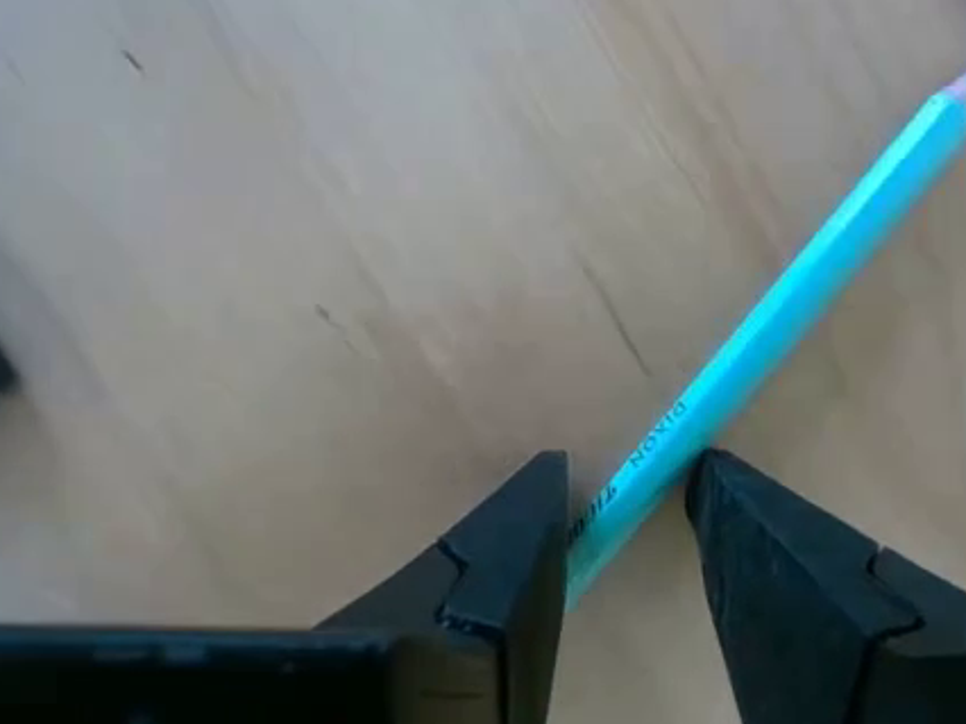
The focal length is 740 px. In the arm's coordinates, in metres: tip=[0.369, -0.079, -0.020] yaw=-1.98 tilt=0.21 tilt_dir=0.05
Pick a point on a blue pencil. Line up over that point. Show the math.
Blue pencil: pixel (837, 232)
Going straight down, the gripper lands at: (638, 485)
Offset right in the picture ≈ 0.023 m
Offset up in the picture ≈ 0.036 m
Picture right, in the arm's axes = (cos(yaw), sin(yaw)) = (cos(-1.98), sin(-1.98)) = (-0.398, -0.917)
Picture up, in the arm's axes = (-sin(yaw), cos(yaw)) = (0.917, -0.398)
Move = offset right × picture right + offset up × picture up = 0.023 × (-0.398, -0.917) + 0.036 × (0.917, -0.398) = (0.024, -0.035) m
Goal = tip + move = (0.369, -0.079) + (0.024, -0.035) = (0.393, -0.114) m
Length of the move = √(0.024² + (-0.035)²) = 0.042 m
Already lined up (within 0.02 m)? 0.042 ≥ 0.02, so no
